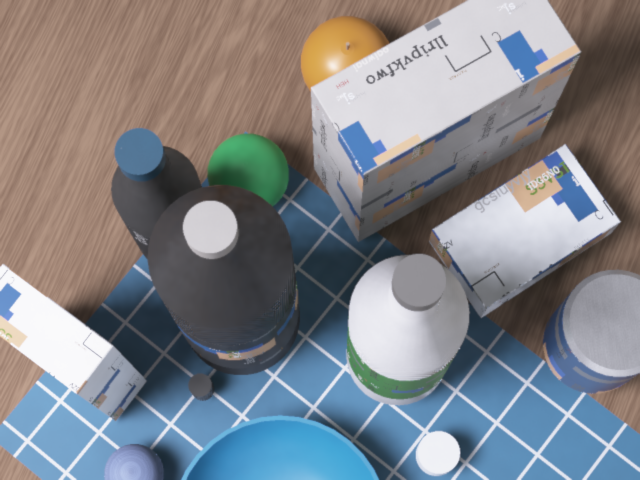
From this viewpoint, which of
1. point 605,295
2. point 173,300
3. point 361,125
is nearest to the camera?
point 173,300

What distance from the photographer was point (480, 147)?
1.10 m

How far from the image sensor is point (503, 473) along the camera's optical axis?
1.14 metres

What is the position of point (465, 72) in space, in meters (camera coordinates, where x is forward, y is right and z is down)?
(0.993, 0.093, -0.107)

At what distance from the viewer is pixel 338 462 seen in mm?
1122

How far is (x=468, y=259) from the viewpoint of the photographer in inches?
44.61

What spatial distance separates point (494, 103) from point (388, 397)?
239 millimetres

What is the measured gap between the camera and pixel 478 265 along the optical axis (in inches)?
44.57

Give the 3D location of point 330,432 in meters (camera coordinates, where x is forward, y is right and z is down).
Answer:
(1.103, 0.007, 0.137)

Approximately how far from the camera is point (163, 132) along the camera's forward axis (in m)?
1.20

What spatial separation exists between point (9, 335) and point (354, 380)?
0.28 m

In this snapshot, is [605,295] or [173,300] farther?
[605,295]

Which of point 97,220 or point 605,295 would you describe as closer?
point 605,295

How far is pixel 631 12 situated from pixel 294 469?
1.453ft

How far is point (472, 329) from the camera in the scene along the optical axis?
116.4cm

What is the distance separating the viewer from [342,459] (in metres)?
1.12

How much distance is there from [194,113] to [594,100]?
0.31 meters
